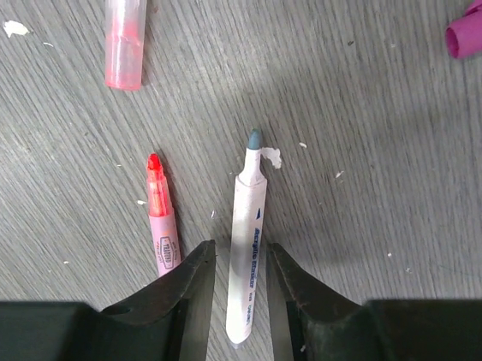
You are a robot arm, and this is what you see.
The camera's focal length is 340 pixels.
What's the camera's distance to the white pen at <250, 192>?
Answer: approximately 5.2 in
